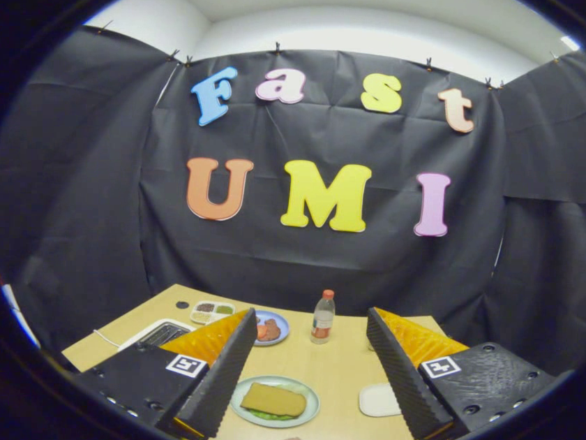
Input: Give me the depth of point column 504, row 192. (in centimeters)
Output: about 69.8 cm
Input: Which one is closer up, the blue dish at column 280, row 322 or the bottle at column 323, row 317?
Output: the bottle
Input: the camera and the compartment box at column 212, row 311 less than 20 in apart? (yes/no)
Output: no
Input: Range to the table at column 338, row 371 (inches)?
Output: about 18.9 in
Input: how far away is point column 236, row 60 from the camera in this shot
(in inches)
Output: about 34.3 in
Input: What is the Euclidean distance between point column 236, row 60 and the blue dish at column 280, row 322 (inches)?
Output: about 55.7 in
